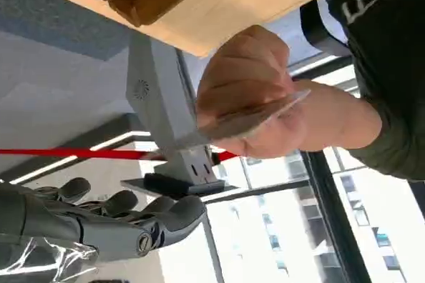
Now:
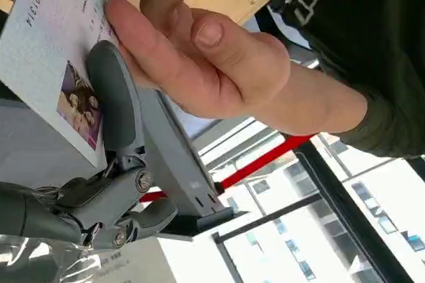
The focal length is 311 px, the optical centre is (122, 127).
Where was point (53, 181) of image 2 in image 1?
[55, 117]
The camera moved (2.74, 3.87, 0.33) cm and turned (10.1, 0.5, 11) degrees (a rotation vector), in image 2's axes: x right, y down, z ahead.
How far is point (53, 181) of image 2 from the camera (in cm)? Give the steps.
Match in image 1: (55, 117)
Lens distortion: small
Corrected for the turn = (55, 117) rotated by (-10.1, -0.5, -11) degrees = (56, 185)
Shift in y = 185 - 181 = 4 px, too small to triangulate
Depth ~ 278.3 cm
